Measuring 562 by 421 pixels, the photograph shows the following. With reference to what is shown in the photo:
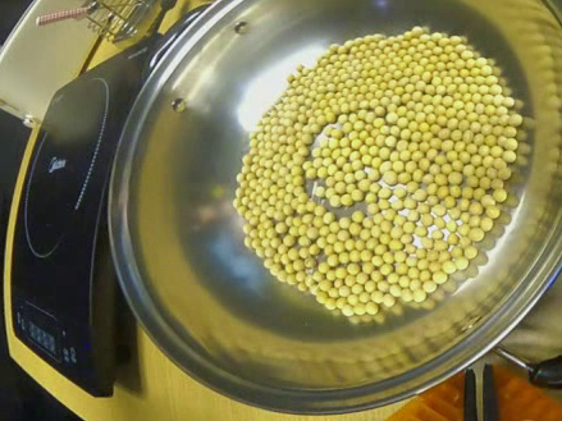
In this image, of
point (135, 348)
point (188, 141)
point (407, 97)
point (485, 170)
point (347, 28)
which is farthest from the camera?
point (135, 348)

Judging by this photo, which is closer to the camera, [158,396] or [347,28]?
[347,28]

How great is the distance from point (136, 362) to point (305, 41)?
29.9 centimetres

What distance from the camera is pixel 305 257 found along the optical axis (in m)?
0.208

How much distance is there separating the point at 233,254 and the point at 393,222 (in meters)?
0.094

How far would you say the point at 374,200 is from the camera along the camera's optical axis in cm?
19.2

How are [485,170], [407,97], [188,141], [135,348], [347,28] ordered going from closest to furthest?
[485,170], [407,97], [347,28], [188,141], [135,348]

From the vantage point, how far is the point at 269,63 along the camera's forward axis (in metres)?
0.247

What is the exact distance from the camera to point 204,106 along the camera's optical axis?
25.9 centimetres

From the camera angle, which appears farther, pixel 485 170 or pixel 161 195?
pixel 161 195

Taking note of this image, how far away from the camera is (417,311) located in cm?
16.5

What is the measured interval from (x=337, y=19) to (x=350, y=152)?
0.097 m

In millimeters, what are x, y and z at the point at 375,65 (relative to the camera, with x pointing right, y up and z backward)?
(47, 90, -210)

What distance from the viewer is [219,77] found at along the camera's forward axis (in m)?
0.254

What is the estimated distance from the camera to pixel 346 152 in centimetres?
20.8

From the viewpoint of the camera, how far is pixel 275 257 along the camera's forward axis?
0.718ft

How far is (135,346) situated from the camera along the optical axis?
0.317m

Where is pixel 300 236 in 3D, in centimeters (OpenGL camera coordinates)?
(1.0, -1.5, -21.3)

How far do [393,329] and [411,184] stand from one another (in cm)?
7.5

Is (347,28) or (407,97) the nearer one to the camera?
(407,97)

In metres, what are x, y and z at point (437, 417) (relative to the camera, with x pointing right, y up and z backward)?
(0.038, -0.069, -0.099)

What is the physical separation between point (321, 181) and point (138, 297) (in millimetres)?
122
